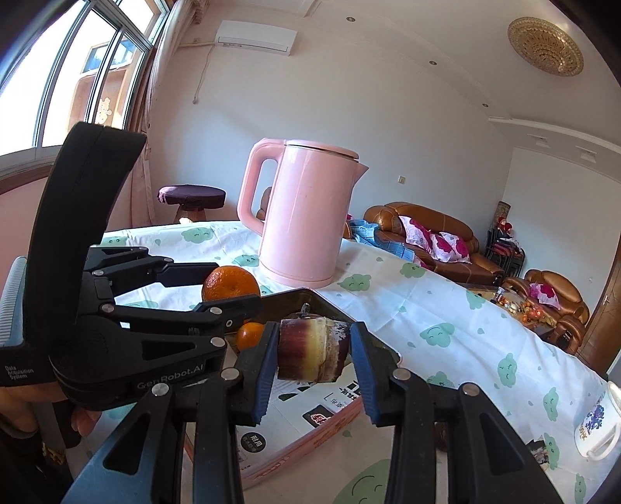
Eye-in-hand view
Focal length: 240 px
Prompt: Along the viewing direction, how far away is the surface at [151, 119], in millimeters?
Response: 1638 mm

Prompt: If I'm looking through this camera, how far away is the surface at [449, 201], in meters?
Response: 3.001 m

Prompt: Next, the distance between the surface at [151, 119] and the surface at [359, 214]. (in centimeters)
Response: 258.1 cm

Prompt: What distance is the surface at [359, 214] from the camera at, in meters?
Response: 2.730 m

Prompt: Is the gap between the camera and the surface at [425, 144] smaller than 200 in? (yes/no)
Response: Yes

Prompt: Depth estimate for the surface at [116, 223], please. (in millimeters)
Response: 1532 mm

